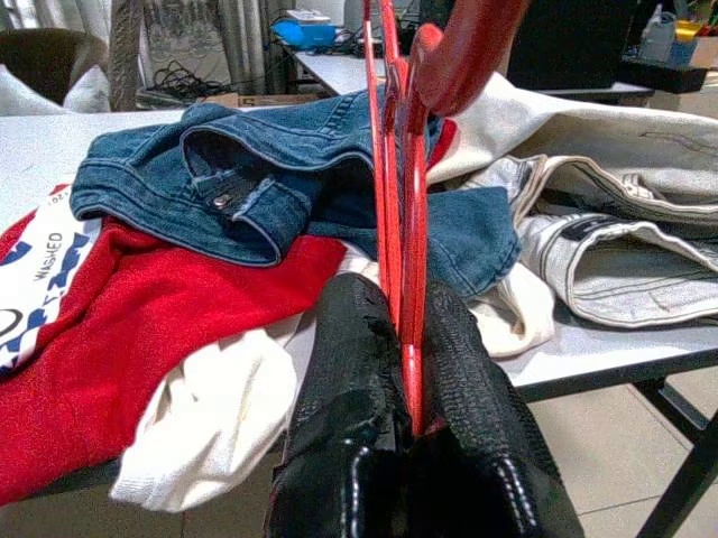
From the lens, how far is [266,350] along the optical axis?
0.221 metres

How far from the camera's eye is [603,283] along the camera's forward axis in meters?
0.301

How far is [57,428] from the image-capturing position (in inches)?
7.62

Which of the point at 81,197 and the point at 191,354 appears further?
the point at 81,197

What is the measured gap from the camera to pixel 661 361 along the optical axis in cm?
26.4

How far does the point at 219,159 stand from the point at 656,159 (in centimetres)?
32.9

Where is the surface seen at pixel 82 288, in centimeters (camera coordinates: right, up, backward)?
(-14.6, -1.1, -24.0)

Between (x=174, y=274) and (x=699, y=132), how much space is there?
37.4 cm

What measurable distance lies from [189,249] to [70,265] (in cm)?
8.0

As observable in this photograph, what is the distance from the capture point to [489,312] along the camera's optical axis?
27.8 centimetres

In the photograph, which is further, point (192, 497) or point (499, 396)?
point (192, 497)

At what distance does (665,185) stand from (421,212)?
0.375 m

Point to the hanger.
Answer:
(393,168)

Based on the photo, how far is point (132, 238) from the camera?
260 millimetres

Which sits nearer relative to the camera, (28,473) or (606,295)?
(28,473)

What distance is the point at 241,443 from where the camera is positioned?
17.6 cm

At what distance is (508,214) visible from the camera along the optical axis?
0.295m

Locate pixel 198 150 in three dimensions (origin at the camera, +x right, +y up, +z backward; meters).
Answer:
(-0.100, 0.072, -0.281)
